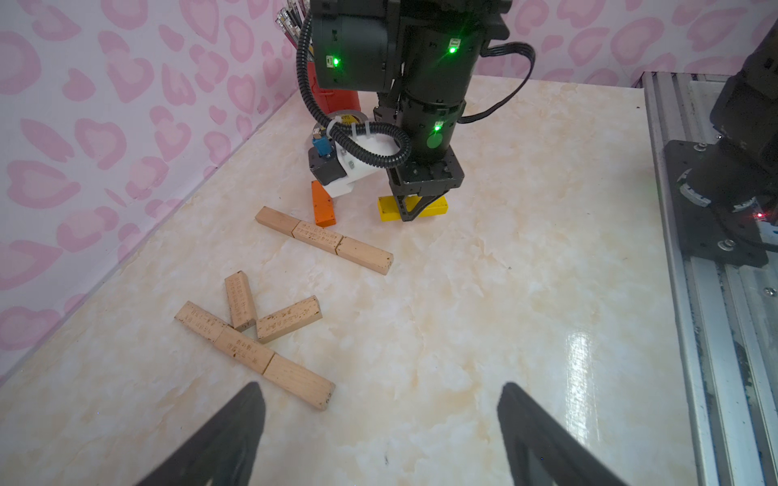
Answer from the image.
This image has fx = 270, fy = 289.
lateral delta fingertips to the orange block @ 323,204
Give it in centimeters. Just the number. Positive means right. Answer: -8.9
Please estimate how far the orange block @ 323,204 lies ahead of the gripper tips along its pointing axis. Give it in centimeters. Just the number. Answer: 33.5
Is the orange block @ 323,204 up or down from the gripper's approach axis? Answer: down
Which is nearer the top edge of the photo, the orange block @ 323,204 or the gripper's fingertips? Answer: the orange block @ 323,204
